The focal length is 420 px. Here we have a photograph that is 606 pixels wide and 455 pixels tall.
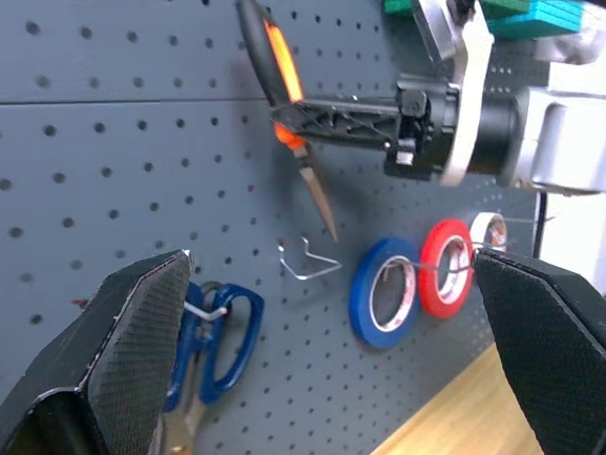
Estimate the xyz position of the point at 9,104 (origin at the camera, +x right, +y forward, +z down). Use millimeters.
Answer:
(-142, 195, -60)

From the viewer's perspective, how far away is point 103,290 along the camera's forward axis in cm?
7.6

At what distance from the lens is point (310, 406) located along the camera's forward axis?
38.4 centimetres

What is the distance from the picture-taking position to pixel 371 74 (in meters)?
0.367

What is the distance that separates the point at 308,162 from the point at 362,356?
234 mm

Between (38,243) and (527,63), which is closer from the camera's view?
(38,243)

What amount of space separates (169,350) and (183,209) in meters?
0.184

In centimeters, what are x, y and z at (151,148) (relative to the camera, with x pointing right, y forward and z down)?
(-8.9, 24.3, -4.7)

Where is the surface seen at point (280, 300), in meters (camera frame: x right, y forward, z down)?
(-0.018, 0.332, 0.058)

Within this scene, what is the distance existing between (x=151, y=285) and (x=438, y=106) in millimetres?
196

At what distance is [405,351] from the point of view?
1.584ft

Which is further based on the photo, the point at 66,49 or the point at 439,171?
the point at 439,171

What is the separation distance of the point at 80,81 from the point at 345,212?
0.739 ft

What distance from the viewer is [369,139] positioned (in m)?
0.246

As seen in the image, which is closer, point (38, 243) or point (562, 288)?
point (562, 288)

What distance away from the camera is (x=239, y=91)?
0.277 meters

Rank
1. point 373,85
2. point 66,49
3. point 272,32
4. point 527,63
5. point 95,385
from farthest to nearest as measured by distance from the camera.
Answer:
1. point 527,63
2. point 373,85
3. point 272,32
4. point 66,49
5. point 95,385

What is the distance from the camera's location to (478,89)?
22.3 cm

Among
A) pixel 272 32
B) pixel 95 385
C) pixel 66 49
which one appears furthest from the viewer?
pixel 272 32

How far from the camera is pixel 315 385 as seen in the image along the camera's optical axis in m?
0.383

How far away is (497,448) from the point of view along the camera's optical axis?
1.523ft

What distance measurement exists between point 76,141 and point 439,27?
0.662ft

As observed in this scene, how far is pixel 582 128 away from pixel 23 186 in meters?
0.288
